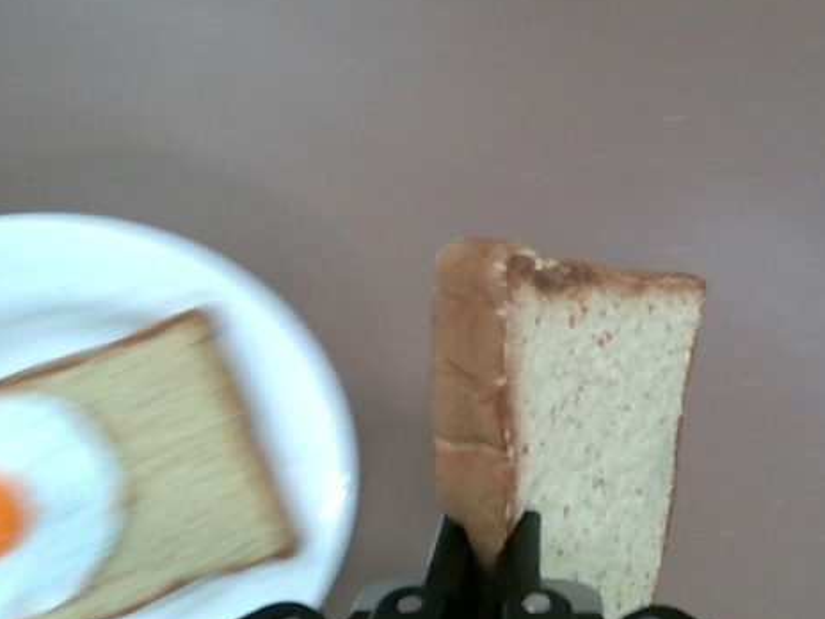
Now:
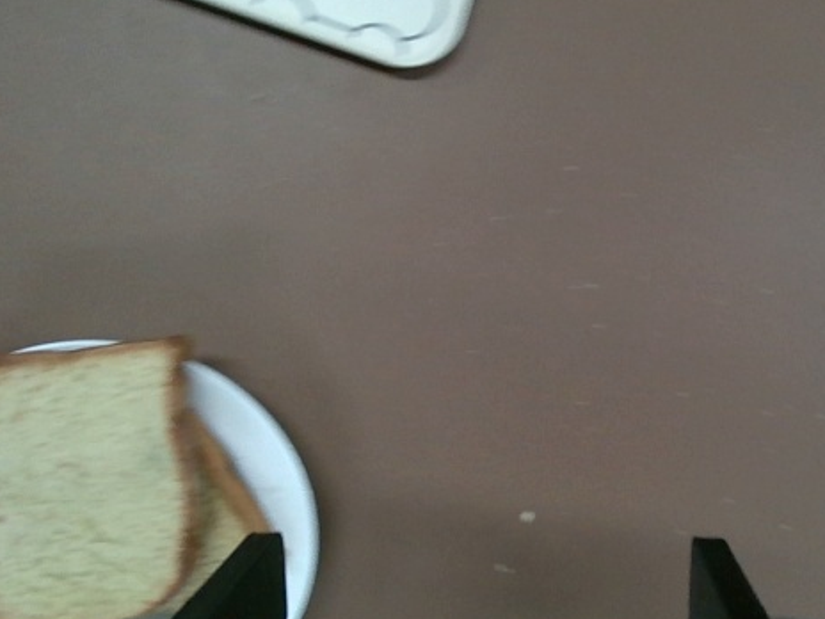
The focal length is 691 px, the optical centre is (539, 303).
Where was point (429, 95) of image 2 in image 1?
[540, 2]
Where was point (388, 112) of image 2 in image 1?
[494, 12]
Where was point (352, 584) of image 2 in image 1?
[372, 562]
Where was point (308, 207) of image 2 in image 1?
[388, 101]
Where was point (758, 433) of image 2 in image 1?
[812, 434]
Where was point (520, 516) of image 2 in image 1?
hidden
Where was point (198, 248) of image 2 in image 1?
[248, 124]
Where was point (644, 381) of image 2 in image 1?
[714, 363]
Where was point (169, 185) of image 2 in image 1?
[225, 40]
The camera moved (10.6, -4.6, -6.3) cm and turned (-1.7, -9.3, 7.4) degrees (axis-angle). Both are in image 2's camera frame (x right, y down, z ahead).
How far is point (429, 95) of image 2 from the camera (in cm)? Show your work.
Same point in image 1: (540, 2)
Lens distortion: small
With the camera's turn undone = (540, 2) rotated by (1.7, 9.3, -7.4) degrees = (612, -30)
Disparity in x = 612 − 429 = 183 px
Pixels from centre = 612 − 539 = 73 px
Depth = (focal length × move right − pixels from centre × move ahead) / disparity = (691 × 10.6 − 73 × (-6.3)) / 183 = (7324.6 − (-459.9)) / 183 = 7784.5 / 183 = 42.5 cm
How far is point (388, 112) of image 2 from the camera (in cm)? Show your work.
Same point in image 1: (494, 12)
Lens distortion: small
With the camera's turn undone = (494, 12) rotated by (1.7, 9.3, -7.4) degrees = (567, -11)
Disparity in x = 567 − 388 = 179 px
Pixels from centre = 567 − 539 = 28 px
Depth = (focal length × move right − pixels from centre × move ahead) / disparity = (691 × 10.6 − 28 × (-6.3)) / 179 = (7324.6 − (-176.4)) / 179 = 7501 / 179 = 41.9 cm
